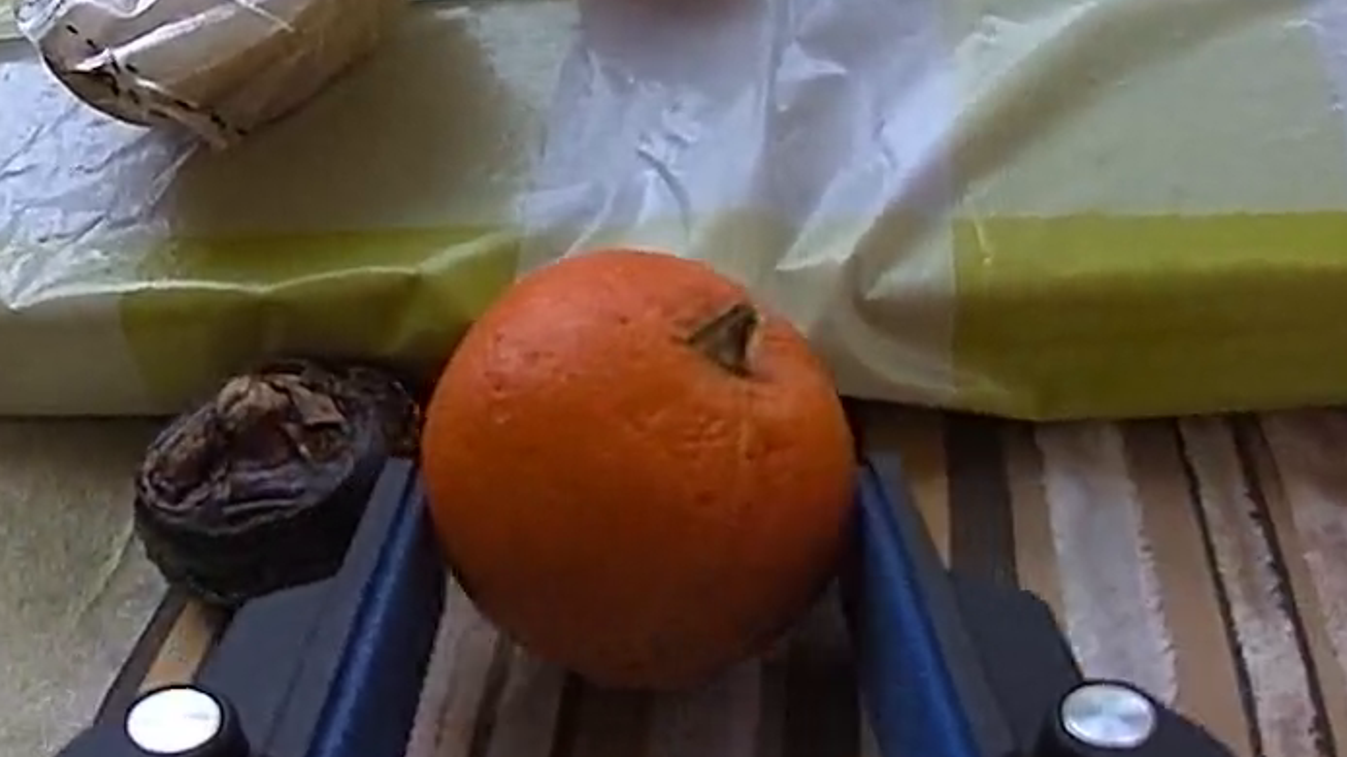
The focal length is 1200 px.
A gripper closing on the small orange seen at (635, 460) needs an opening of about 4.0cm.
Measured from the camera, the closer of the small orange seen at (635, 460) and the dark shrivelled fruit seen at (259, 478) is the small orange.
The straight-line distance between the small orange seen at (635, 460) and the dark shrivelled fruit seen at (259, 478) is 5.3cm.
